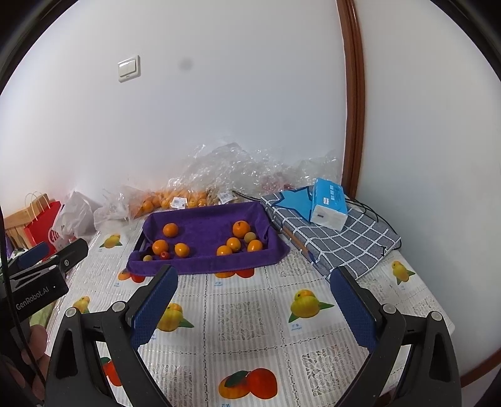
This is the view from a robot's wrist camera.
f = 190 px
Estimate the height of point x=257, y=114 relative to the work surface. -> approx. 271 mm
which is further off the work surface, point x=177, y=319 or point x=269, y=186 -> point x=269, y=186
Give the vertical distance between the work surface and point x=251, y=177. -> approx. 64 mm
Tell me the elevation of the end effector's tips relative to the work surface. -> approx. 204 mm
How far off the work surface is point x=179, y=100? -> approx. 350 mm
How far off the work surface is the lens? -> approx. 304 mm
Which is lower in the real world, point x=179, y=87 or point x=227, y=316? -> point x=227, y=316
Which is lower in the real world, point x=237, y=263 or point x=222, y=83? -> point x=237, y=263
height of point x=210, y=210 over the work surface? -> approx. 28 mm
